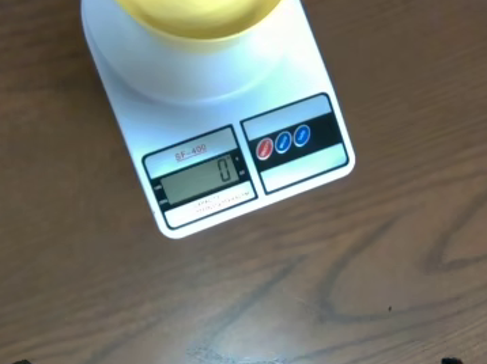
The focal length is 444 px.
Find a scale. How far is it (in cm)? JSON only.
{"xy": [227, 122], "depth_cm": 30.9}
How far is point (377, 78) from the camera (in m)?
0.34
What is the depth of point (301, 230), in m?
0.34
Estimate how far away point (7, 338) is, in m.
0.31
